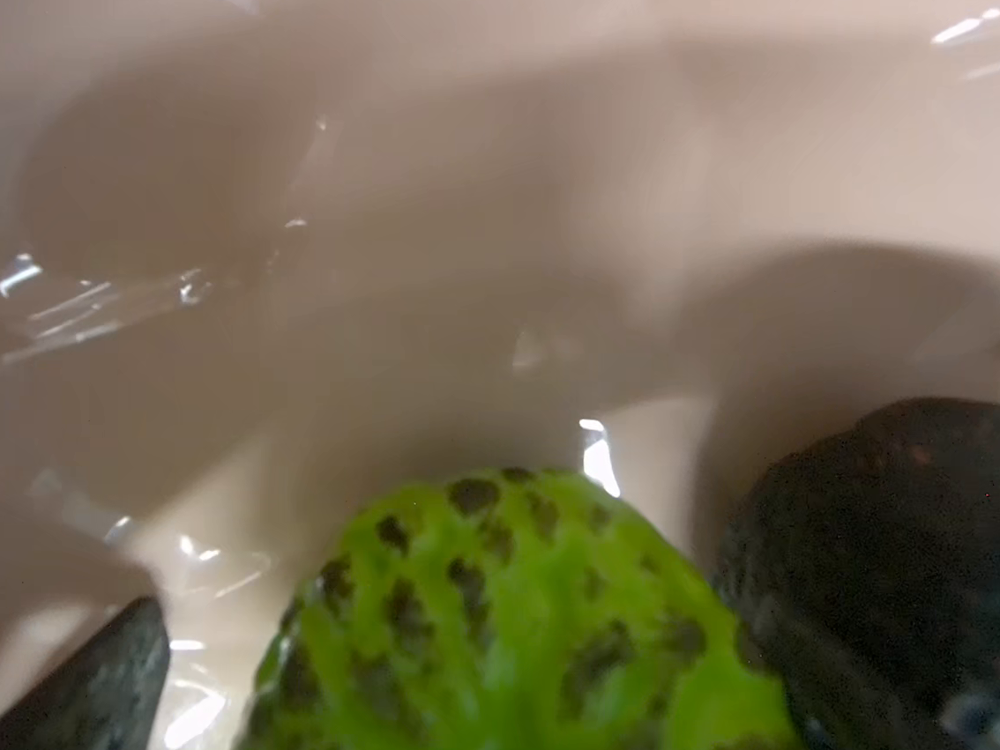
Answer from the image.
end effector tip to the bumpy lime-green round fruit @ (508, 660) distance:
0.03 m
